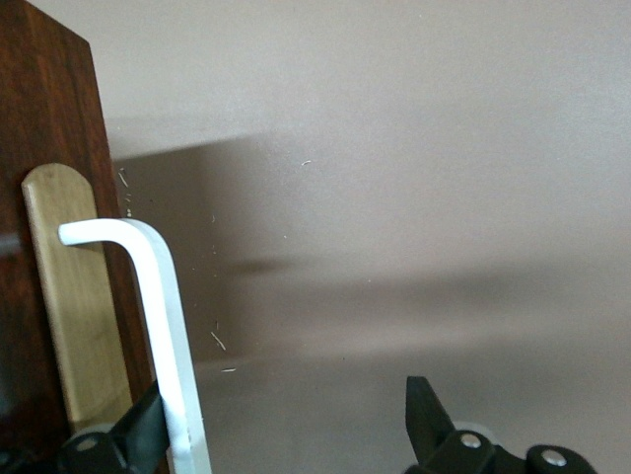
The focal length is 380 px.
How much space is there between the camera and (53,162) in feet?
0.466

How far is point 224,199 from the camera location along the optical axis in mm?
282

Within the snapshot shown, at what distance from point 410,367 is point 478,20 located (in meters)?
0.247

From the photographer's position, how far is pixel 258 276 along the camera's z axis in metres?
0.285

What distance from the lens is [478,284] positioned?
0.889 feet

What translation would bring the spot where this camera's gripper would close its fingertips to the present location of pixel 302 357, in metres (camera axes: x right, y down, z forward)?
(-0.002, 0.025, 0.123)

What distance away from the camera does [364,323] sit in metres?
0.281

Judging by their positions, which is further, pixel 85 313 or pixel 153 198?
pixel 153 198

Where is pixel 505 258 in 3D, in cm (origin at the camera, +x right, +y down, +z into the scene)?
(13.1, 1.2, 26.8)

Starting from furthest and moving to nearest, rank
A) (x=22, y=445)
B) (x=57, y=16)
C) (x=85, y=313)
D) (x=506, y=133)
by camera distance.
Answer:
(x=57, y=16)
(x=506, y=133)
(x=85, y=313)
(x=22, y=445)

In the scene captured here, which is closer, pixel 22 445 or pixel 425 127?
pixel 22 445

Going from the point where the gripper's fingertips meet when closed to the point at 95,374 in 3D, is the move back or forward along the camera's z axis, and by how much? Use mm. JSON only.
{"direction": "back", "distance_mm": 28}

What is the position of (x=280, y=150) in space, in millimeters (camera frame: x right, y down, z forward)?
(-27, -65, 275)

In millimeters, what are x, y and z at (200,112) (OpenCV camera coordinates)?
(-86, -94, 278)

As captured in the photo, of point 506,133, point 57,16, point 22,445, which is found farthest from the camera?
point 57,16

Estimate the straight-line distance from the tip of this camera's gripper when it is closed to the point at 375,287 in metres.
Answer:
0.128

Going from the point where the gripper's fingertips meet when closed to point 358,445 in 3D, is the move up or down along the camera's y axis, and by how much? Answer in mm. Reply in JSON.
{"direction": "down", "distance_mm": 94}

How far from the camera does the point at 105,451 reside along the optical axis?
0.102 metres

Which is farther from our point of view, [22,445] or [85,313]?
[85,313]

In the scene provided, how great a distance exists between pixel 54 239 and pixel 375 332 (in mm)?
211

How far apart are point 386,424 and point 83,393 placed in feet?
0.727

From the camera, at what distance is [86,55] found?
16.8 cm

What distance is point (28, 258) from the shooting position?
0.415 feet

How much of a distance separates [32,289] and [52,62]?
0.091 meters

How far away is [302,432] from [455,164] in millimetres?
229

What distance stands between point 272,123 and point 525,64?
17.7 centimetres

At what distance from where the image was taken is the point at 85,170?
0.510ft
